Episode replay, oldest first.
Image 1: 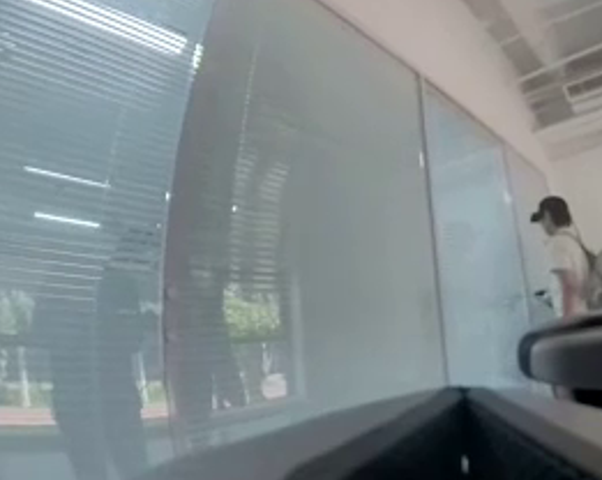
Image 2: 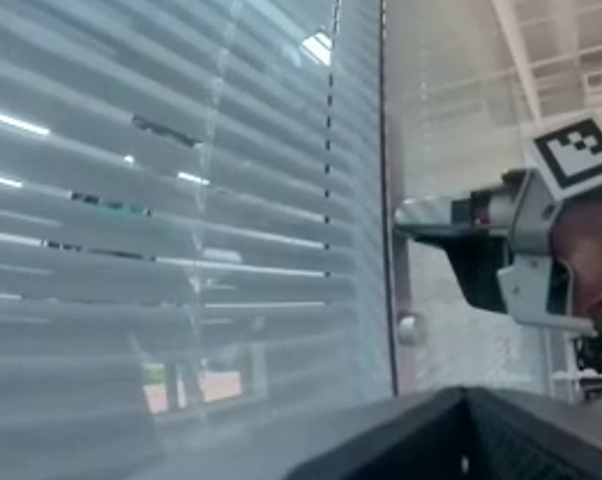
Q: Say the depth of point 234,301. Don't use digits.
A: Twenty-two centimetres
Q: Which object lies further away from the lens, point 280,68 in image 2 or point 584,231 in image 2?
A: Point 280,68 in image 2
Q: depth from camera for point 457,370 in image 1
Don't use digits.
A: One hundred twenty-nine centimetres
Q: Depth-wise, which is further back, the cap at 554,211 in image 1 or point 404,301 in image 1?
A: The cap at 554,211 in image 1
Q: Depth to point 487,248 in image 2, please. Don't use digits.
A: Twenty-four centimetres
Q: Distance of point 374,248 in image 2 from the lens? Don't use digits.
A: Thirty centimetres
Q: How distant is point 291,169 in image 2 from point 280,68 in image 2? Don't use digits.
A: Eight centimetres
